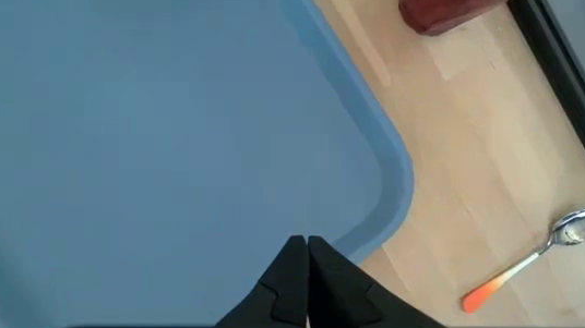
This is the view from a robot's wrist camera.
Prompt: Align with the spoon near 581,227: left or right? Use a full sentence.
Response: The spoon near 581,227 is positioned to the gripper's right.

Prompt: Would moving the gripper 50 centimeters in its pointing direction leave it still before the spoon near 581,227? Reply YES or NO.
Response: NO

